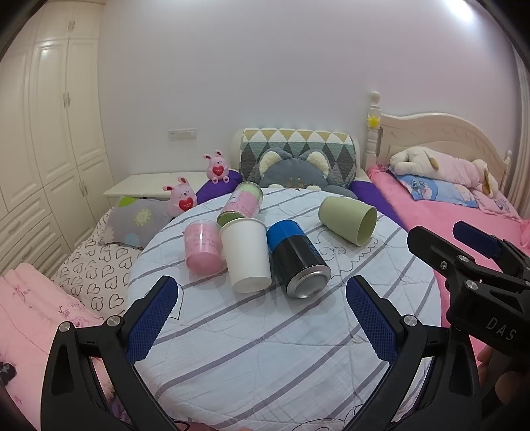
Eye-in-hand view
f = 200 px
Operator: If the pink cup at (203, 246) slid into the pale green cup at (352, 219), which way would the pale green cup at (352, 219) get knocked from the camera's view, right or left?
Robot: right
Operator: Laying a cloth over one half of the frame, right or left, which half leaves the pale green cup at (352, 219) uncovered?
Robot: left
